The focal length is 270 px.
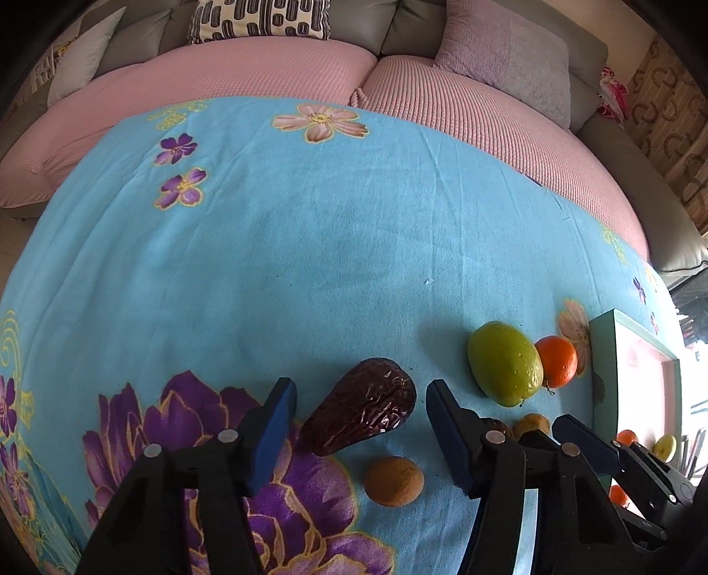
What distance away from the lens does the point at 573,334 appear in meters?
0.180

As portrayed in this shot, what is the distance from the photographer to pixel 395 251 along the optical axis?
0.170m

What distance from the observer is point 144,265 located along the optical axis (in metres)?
0.129

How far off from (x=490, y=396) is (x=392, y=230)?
121 mm

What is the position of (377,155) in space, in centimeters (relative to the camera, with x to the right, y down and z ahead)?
(1.6, -13.3, 20.3)

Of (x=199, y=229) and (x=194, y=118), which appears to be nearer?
(x=199, y=229)

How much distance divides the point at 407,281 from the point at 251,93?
0.344 metres

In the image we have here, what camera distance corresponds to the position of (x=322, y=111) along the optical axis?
0.718ft

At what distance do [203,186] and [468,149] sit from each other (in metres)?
0.264

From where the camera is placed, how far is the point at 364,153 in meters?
0.201

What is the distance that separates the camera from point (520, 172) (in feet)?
0.862

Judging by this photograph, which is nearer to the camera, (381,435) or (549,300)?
(381,435)

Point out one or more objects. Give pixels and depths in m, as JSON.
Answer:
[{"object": "large date", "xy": [363, 407], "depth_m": 0.107}]

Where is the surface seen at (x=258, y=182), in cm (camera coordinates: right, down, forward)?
(-7.1, -9.2, 16.8)

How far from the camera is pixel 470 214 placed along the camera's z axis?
19.9cm

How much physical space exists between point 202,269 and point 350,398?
0.110m

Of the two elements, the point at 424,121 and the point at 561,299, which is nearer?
the point at 561,299

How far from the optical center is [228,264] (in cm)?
14.3
